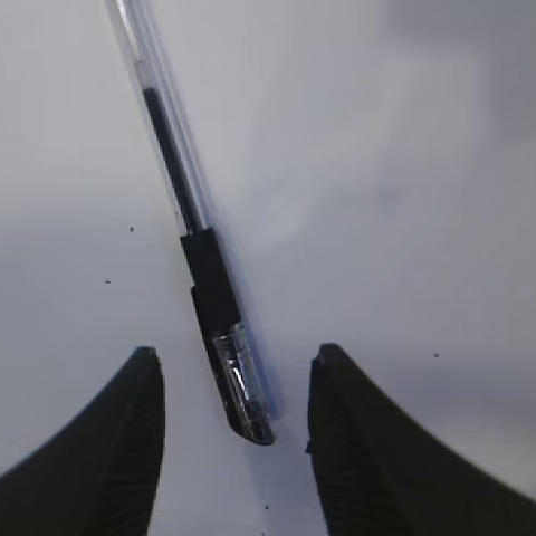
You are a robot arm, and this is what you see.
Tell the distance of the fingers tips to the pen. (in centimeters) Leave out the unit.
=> 4.1
